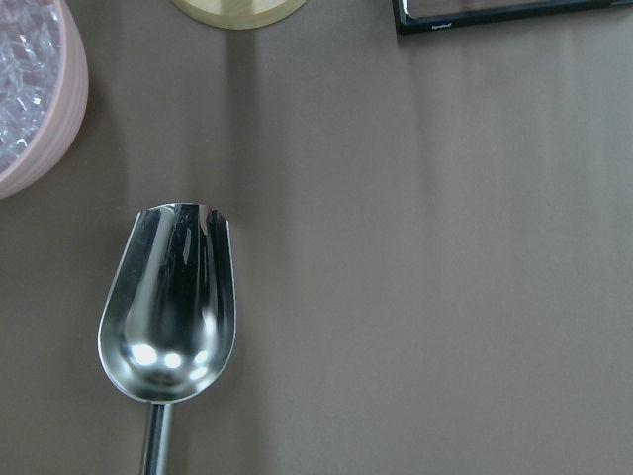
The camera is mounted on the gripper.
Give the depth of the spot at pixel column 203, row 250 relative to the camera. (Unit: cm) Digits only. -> 34
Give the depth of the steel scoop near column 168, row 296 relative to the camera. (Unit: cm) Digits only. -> 32
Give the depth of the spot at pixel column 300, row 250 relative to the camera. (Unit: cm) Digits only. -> 36
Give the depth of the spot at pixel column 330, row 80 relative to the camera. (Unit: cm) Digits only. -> 36
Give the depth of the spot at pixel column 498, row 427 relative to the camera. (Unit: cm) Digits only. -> 35
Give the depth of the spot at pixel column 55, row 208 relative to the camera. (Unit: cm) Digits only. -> 36
